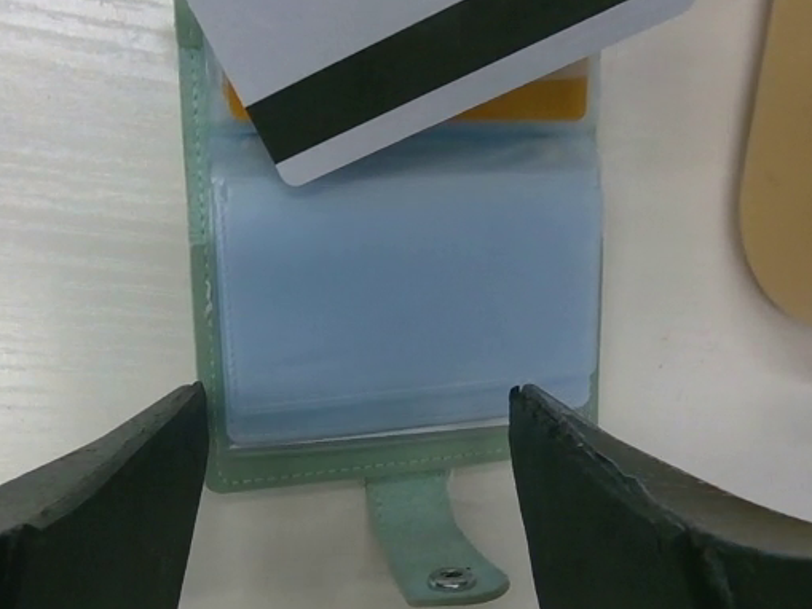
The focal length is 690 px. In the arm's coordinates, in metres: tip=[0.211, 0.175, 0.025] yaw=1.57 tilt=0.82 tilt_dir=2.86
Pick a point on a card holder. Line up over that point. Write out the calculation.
Card holder: pixel (398, 281)
Where the gripper would land: (340, 384)
Offset right in the picture ~ 0.013 m
Offset up in the picture ~ 0.024 m
Picture right, in the arm's axes = (cos(yaw), sin(yaw)) = (cos(1.57), sin(1.57)) = (0.001, 1.000)
Picture up, in the arm's axes = (-sin(yaw), cos(yaw)) = (-1.000, 0.001)
Move = offset right * picture right + offset up * picture up = 0.013 * (0.001, 1.000) + 0.024 * (-1.000, 0.001) = (-0.024, 0.013) m
New position = tip + move = (0.211, 0.175) + (-0.024, 0.013) = (0.187, 0.188) m
Length of the move = sqrt((-0.024)**2 + 0.013**2) = 0.027 m
Lined up before the move (within 0.02 m)? 0.027 >= 0.02, so no
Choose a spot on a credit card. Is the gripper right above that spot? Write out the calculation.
Credit card: pixel (378, 31)
Where the gripper would land: (340, 384)
Offset right in the picture ~ 0.000 m
Offset up in the picture ~ 0.072 m
Picture right, in the arm's axes = (cos(yaw), sin(yaw)) = (cos(1.57), sin(1.57)) = (0.001, 1.000)
Picture up, in the arm's axes = (-sin(yaw), cos(yaw)) = (-1.000, 0.001)
Move = offset right * picture right + offset up * picture up = 0.000 * (0.001, 1.000) + 0.072 * (-1.000, 0.001) = (-0.072, 0.000) m
New position = tip + move = (0.211, 0.175) + (-0.072, 0.000) = (0.139, 0.175) m
Length of the move = sqrt((-0.072)**2 + 0.000**2) = 0.072 m
Lined up (within 0.02 m)? 0.072 >= 0.02, so no
